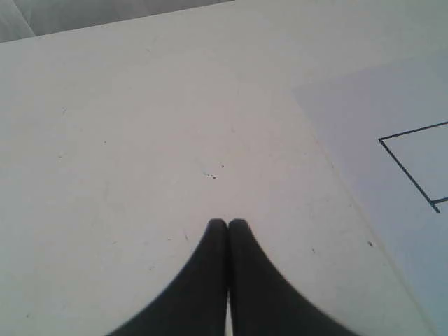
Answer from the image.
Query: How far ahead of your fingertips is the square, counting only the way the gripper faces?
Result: 173 mm
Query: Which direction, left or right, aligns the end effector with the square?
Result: Right
